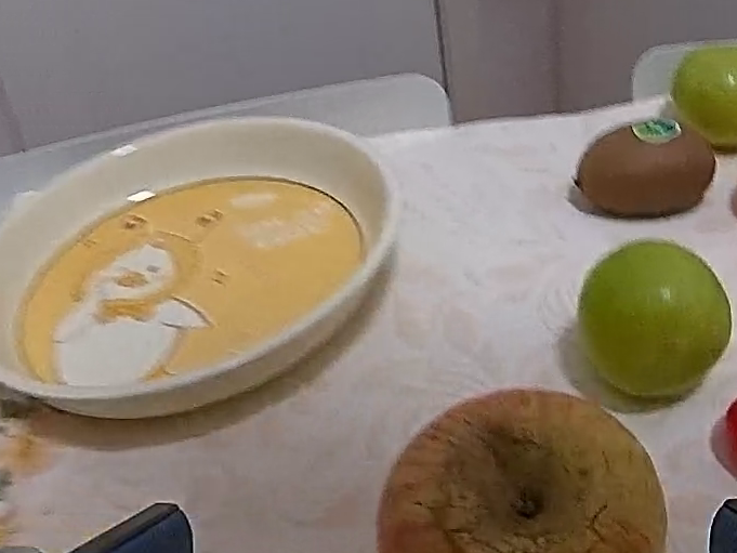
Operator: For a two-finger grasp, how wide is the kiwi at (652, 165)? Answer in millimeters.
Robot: Around 44 mm, I'd say.
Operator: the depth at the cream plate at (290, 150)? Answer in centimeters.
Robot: 39.7 cm.
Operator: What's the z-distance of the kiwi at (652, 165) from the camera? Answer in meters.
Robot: Close to 0.346 m.
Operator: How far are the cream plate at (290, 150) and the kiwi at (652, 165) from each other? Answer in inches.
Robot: Somewhere around 7.0 in.
